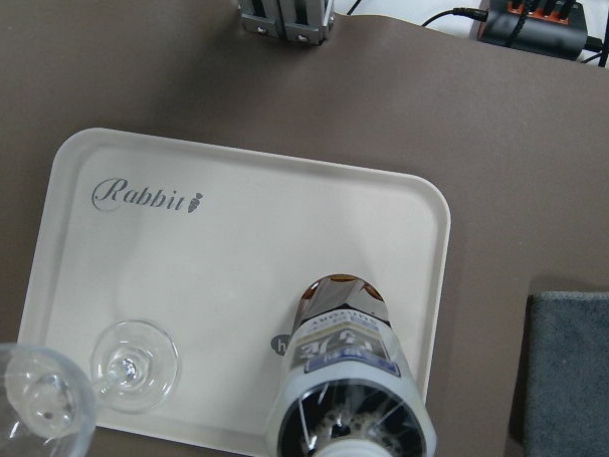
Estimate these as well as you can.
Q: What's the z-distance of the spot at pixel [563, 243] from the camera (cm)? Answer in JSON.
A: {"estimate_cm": 34.7}
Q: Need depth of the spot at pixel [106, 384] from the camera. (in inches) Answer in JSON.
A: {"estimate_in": 14.1}
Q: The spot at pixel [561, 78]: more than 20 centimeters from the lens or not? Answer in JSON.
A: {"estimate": true}
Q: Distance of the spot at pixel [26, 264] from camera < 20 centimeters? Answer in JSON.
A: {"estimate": false}
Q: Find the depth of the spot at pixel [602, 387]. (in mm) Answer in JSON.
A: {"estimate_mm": 327}
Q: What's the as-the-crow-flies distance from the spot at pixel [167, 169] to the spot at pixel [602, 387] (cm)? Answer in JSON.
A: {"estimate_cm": 36.2}
